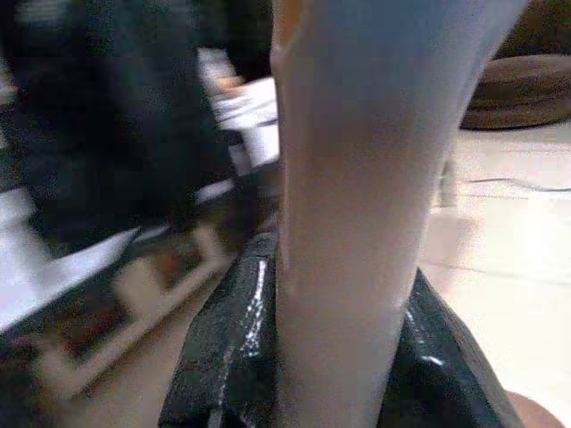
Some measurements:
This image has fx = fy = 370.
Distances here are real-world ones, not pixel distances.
point-to-point distance point <136, 230>–point <62, 242> - 8 cm
3D distance between point <268, 275> and point <348, 62> - 4 cm
point <348, 62> camera depth - 6 cm
real distance point <240, 281> to point <114, 275> - 39 cm
point <240, 281> camera range - 7 cm
depth reading for point <114, 275> - 40 cm
estimated depth of point <62, 242> - 43 cm
farthest of point <136, 230> and point <204, 326> - point <136, 230>
